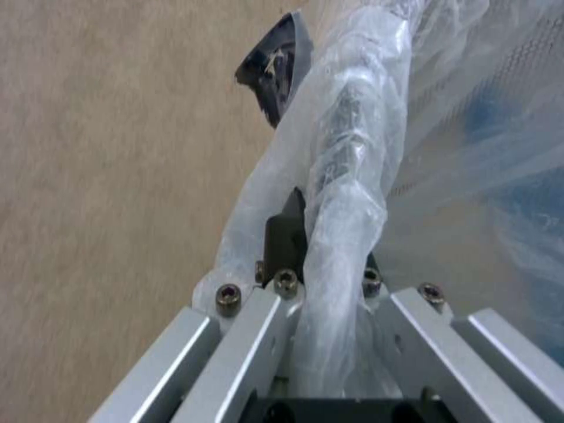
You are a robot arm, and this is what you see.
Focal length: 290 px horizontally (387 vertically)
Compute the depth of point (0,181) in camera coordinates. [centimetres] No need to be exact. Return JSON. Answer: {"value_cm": 41}
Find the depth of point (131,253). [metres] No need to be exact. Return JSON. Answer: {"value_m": 0.41}
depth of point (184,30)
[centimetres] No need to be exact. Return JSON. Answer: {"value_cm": 52}
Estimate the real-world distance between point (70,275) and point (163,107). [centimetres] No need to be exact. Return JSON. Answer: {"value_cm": 24}
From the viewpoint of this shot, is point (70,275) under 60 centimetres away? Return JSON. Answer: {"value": true}
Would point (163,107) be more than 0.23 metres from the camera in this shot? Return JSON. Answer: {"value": true}
